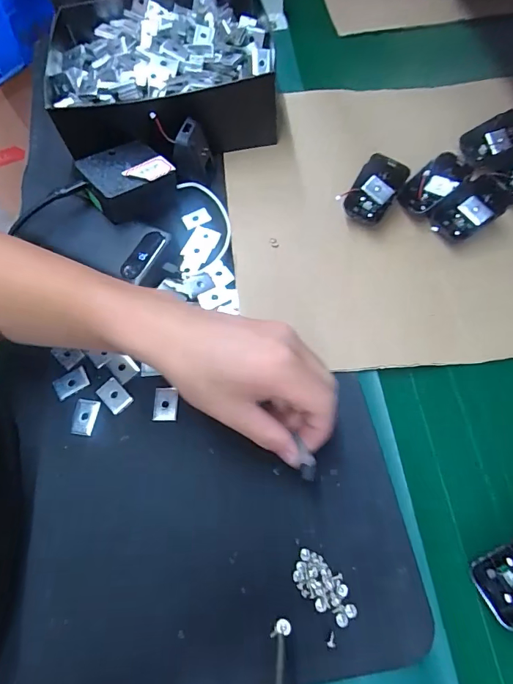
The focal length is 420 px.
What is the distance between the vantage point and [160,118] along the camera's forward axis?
41.5 cm

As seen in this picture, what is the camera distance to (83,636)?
29.7 centimetres

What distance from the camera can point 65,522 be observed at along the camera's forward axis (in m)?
0.324

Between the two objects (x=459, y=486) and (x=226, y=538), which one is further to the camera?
(x=459, y=486)

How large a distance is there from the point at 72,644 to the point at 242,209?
39.5 cm

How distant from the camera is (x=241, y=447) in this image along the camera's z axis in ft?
1.125

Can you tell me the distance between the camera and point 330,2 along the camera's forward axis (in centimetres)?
64.7

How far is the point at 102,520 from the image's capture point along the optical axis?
0.326 meters

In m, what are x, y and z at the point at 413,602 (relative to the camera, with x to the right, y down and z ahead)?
(0.107, 0.178, 0.295)

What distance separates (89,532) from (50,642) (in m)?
0.070

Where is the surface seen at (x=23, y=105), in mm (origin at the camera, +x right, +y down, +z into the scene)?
(-563, -571, 984)

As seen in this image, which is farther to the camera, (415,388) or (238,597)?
(415,388)

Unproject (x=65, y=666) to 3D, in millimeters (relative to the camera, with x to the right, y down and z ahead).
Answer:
(-129, 217, 290)

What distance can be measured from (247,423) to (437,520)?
0.200m

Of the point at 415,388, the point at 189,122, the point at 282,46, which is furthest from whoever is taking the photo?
the point at 282,46

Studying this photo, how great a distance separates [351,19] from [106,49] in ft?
1.362

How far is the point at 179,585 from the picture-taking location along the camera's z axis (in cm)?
30.7

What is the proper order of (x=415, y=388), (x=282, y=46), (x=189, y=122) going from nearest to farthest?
1. (x=415, y=388)
2. (x=189, y=122)
3. (x=282, y=46)

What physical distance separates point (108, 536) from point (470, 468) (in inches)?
11.57

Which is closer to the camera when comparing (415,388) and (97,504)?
(97,504)

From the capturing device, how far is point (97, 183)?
0.390 m

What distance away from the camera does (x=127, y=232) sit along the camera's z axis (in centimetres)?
40.9

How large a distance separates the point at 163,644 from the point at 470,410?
0.294 m
